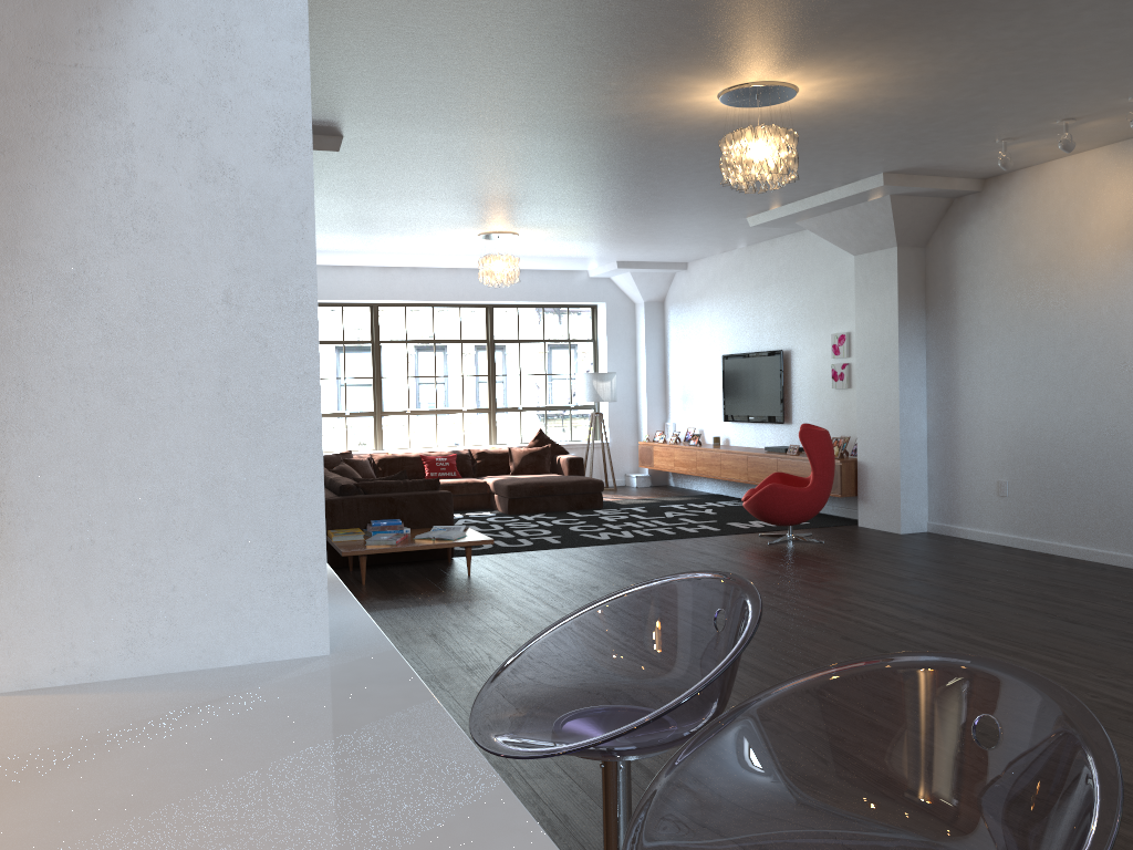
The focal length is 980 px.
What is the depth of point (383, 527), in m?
7.614
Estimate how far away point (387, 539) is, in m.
7.212
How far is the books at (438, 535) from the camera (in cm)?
736.2
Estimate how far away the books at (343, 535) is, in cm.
746.2
